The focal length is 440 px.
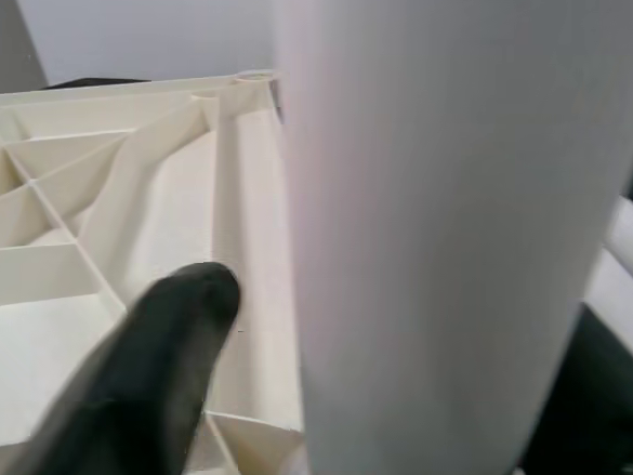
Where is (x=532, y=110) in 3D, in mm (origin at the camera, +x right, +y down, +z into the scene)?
(23, -13, 46)

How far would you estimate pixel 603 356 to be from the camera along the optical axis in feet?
0.203

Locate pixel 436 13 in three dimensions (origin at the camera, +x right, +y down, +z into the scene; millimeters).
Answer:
(11, -21, 41)

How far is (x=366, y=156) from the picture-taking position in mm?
51

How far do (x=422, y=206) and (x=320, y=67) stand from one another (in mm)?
19

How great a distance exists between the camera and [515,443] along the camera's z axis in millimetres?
63

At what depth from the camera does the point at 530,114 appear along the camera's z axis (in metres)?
0.046

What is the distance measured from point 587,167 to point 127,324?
0.221ft

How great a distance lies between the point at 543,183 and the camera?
0.050 meters

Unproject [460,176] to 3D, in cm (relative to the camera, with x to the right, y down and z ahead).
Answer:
(1.6, -0.7, 5.0)

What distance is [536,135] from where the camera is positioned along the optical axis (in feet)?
0.156

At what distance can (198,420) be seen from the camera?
6.9 cm

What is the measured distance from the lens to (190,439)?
0.067 meters

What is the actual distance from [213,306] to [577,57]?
63mm

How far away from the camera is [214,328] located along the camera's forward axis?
0.245 ft
